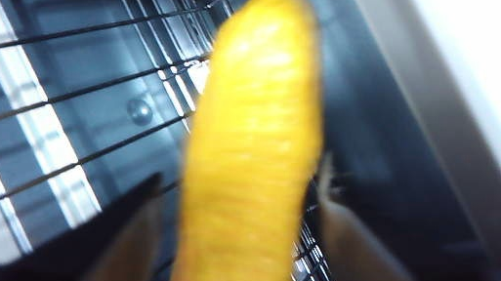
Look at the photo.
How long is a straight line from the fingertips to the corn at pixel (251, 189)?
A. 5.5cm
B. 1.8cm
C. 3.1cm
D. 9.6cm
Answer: B
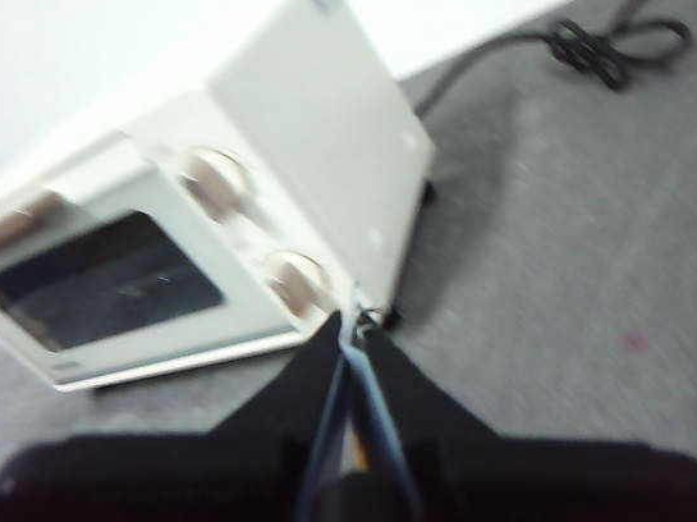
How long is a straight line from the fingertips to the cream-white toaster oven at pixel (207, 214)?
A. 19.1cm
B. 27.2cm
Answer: A
